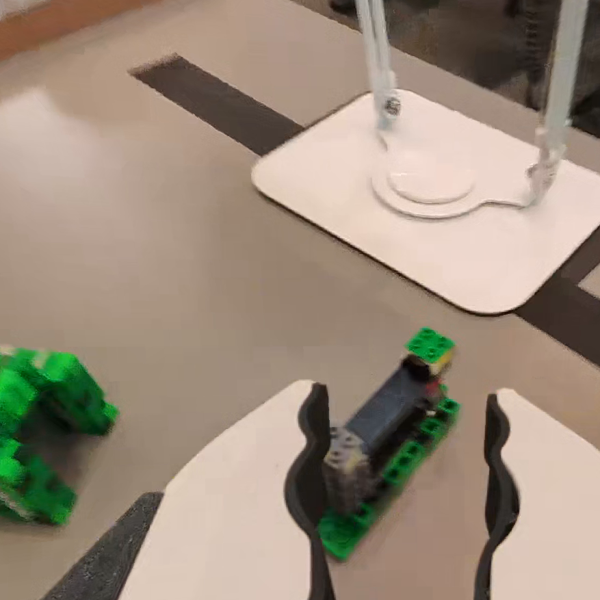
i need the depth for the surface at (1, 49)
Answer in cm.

Its depth is about 60.7 cm.

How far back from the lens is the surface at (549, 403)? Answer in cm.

That's 27.3 cm.

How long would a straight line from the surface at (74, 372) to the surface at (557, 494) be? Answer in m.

The distance is about 0.246 m.

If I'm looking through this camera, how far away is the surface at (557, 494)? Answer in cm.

About 8.0 cm from the camera.

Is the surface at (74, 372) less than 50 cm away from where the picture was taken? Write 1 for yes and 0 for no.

1

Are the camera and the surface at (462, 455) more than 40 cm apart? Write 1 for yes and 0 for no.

0

